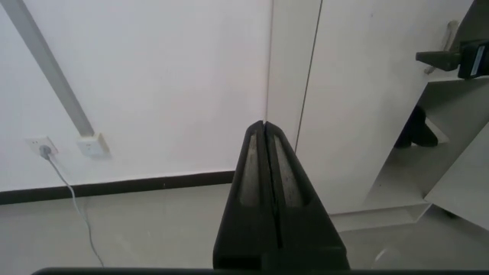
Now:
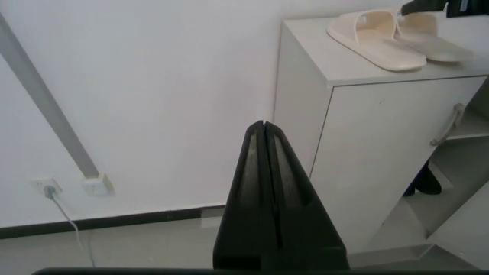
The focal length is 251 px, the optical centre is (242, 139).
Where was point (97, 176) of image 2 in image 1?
[92, 134]
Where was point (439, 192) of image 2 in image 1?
[436, 144]
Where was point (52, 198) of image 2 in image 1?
[48, 158]
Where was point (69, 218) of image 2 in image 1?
[67, 182]
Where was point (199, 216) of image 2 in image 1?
[197, 184]
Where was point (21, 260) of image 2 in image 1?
[19, 225]
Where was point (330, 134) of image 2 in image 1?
[317, 45]
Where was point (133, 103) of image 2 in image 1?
[127, 52]
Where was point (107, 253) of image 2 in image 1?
[103, 218]
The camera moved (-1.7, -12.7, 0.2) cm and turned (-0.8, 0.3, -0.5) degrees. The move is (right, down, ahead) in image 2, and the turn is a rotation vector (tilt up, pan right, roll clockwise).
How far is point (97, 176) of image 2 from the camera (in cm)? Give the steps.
In image 1: (92, 134)
Lens distortion: small
Without the rotation = (92, 134) rotated by (0.8, -0.3, 0.5) degrees = (90, 129)
Parallax in y = 129 − 176 = -47 px
Pixels from centre = 129 − 139 = -10 px
Depth = (focal length × move down − pixels from centre × move ahead) ÷ parallax = (251 × (-12.7) − (-10) × 0.2) ÷ (-47) = (-3187.7 − (-2)) ÷ (-47) = -3185.7 ÷ (-47) = 67.8 cm
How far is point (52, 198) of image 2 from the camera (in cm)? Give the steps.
In image 1: (48, 158)
Lens distortion: small
Without the rotation = (48, 158) rotated by (0.8, -0.3, 0.5) degrees = (46, 153)
Parallax in y = 153 − 198 = -45 px
Pixels from centre = 153 − 139 = 14 px
Depth = (focal length × move down − pixels from centre × move ahead) ÷ parallax = (251 × (-12.7) − 14 × 0.2) ÷ (-45) = (-3187.7 − 2.8) ÷ (-45) = -3190.5 ÷ (-45) = 70.9 cm
